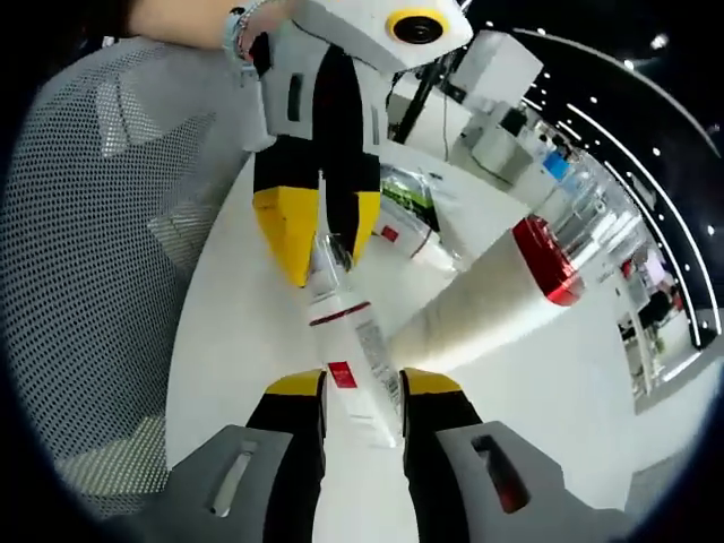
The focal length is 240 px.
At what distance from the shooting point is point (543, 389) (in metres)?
0.193

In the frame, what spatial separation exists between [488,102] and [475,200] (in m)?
3.960

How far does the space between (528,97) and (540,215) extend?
19.281ft

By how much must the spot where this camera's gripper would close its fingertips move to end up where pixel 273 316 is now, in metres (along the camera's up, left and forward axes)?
(0.023, 0.072, 0.021)

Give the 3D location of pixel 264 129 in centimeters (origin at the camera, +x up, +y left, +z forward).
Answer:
(5.4, 3.9, 7.6)

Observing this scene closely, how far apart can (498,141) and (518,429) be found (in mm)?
3595

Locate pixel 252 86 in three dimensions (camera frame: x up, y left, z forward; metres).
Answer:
(0.072, 0.044, 0.067)

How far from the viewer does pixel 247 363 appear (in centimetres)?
12.4

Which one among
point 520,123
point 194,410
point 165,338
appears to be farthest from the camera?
point 520,123

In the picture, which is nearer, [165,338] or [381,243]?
[165,338]

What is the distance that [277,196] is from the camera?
0.285 feet

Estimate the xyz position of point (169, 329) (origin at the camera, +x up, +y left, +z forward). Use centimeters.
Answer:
(-4.5, 13.9, 12.4)

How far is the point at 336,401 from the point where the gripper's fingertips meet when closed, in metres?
0.040

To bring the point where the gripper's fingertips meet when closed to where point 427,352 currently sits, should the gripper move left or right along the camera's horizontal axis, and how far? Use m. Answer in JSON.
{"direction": "right", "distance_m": 0.022}

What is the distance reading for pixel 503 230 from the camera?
1.190ft

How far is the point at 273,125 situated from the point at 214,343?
0.127m

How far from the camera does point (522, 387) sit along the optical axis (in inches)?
7.27

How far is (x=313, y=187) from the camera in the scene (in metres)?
0.096

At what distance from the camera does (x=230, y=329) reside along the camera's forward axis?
13.1cm

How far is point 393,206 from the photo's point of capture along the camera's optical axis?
0.217 m

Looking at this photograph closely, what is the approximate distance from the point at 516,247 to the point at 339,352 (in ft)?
0.300

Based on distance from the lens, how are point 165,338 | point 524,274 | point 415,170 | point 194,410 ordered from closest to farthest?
1. point 524,274
2. point 194,410
3. point 165,338
4. point 415,170

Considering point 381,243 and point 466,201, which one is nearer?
point 381,243

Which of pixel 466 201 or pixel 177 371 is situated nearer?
pixel 177 371

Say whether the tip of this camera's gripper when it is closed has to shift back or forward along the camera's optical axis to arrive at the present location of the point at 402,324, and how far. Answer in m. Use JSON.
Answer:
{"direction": "forward", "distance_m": 0.053}

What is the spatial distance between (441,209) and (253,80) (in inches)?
11.25

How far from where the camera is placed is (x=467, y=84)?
2786 millimetres
